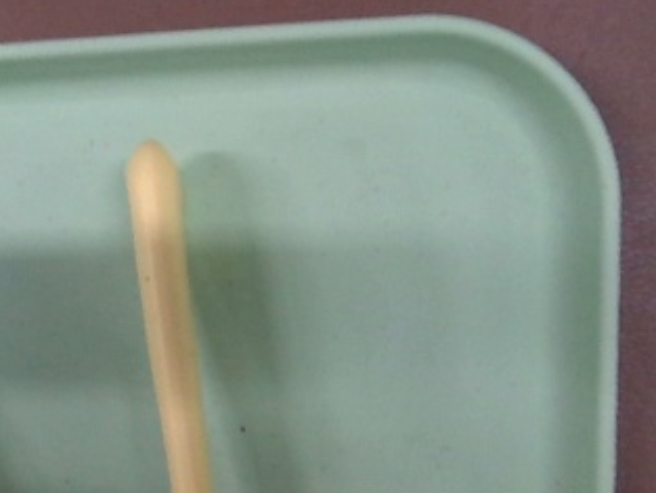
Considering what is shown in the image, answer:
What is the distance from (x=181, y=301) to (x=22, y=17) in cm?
7.5

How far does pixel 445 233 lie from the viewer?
0.159m

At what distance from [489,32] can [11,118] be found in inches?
3.80

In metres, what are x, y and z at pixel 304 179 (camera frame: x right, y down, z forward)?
(-0.005, -0.013, 0.162)

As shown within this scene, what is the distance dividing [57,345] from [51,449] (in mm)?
23

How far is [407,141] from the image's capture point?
16.0 cm

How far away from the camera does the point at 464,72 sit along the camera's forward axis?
6.19 inches

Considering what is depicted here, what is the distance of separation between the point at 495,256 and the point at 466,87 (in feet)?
0.105

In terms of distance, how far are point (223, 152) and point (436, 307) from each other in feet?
0.171

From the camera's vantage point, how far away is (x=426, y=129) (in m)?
0.159

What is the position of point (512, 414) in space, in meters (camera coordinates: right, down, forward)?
(0.035, 0.032, 0.156)

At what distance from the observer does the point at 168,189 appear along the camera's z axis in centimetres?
14.6

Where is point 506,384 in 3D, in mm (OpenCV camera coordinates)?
(34, 27, 156)

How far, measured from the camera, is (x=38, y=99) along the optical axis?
168 mm

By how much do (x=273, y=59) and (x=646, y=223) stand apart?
3.03 inches

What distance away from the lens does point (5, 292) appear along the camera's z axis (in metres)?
0.168

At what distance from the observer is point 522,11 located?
6.37 inches

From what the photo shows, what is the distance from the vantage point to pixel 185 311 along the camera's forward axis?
14.4 centimetres
